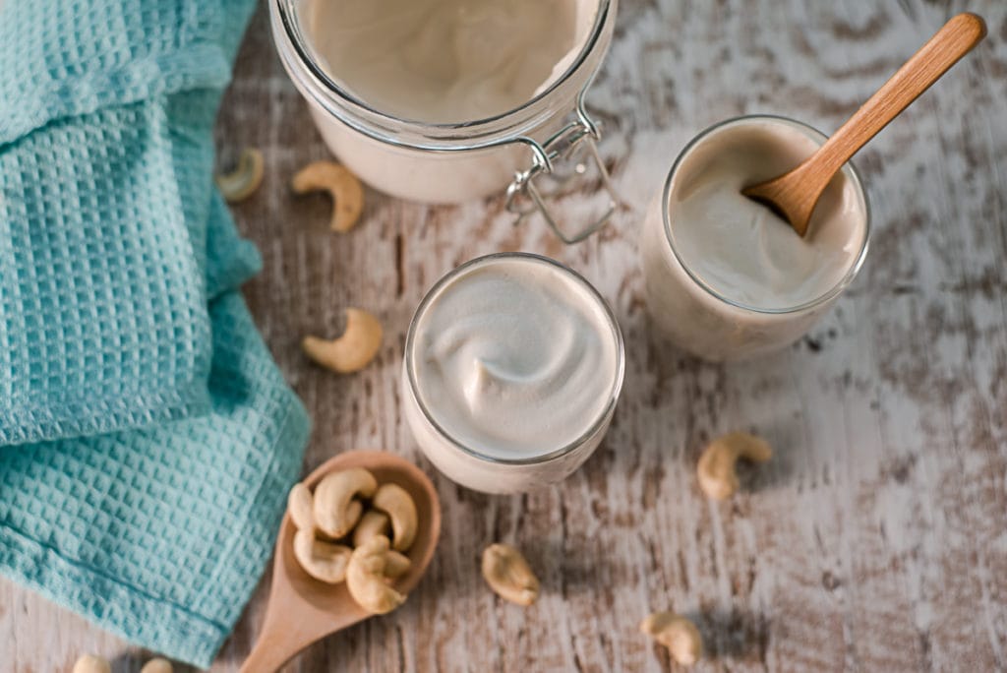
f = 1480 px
* **required jaw opening for the creamy yogurt swirl seen at (x=514, y=356):** 6.7 centimetres
* **the glass jar seen at (x=708, y=304) span across:** 6.5 centimetres
* **width (the glass tumbler of yogurt seen at (x=746, y=243)):** 7.1 centimetres
* **breadth of the pile of cashews seen at (x=354, y=535):** 4.9 centimetres
